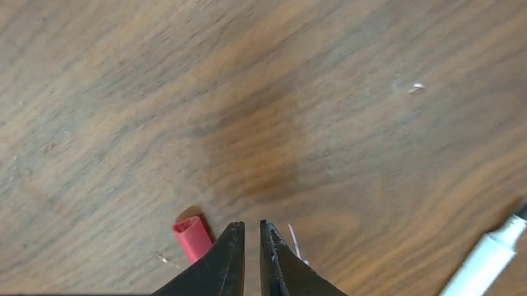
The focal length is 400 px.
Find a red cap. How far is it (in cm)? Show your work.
Location: (191, 233)
Edge pixels: (181, 244), (207, 231)
Apparent size = sqrt((207 - 181)**2 + (244 - 231)**2) = 29 px
Real size ~ 1.2 cm
Depth = focal length * real size / apparent size = 400 * 1.2 / 29 = 16.6 cm
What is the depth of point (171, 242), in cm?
17.6
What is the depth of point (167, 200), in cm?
16.8
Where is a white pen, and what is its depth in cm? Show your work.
Location: (493, 252)
Edge pixels: (475, 247), (503, 268)
Apparent size = sqrt((503 - 475)**2 + (268 - 247)**2) = 35 px
Real size ~ 1.6 cm
Depth = focal length * real size / apparent size = 400 * 1.6 / 35 = 18.3 cm
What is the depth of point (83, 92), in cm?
15.0
